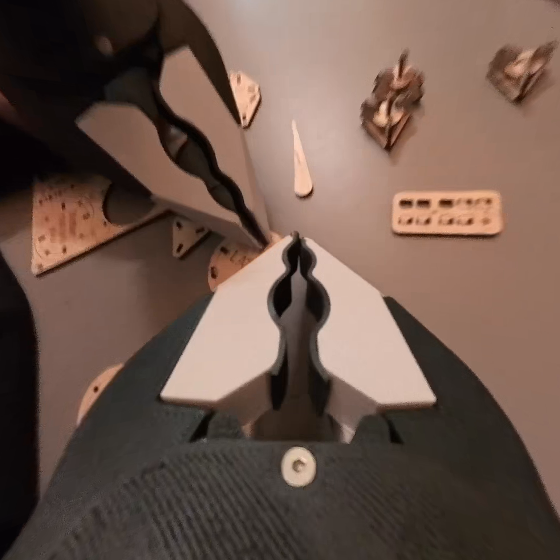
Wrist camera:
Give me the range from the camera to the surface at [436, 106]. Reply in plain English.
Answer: 17.1 centimeters.
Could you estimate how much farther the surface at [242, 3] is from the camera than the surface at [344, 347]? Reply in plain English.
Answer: Roughly 17.8 centimeters.
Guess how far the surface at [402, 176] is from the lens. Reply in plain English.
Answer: Close to 16.7 centimeters.
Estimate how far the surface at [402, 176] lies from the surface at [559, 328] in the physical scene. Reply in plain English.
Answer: Somewhere around 10.8 centimeters.
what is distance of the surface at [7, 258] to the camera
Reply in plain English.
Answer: I'd estimate 24.6 centimeters.
